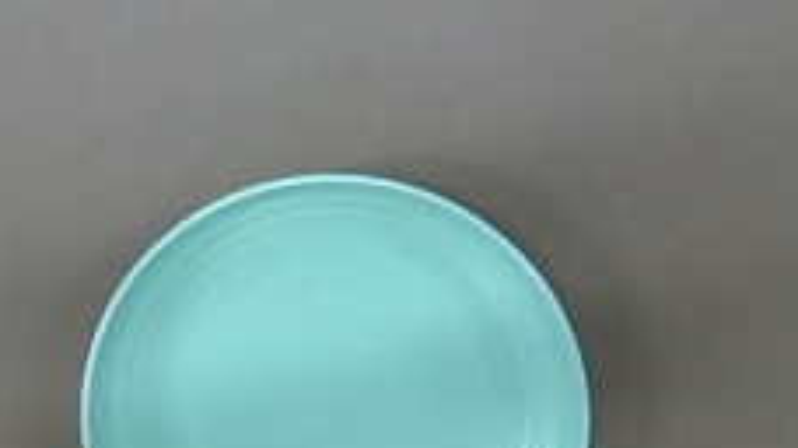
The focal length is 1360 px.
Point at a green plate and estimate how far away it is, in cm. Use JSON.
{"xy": [330, 404], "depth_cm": 54.8}
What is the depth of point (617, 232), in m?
0.54
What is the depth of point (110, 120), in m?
0.54
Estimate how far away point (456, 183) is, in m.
0.54
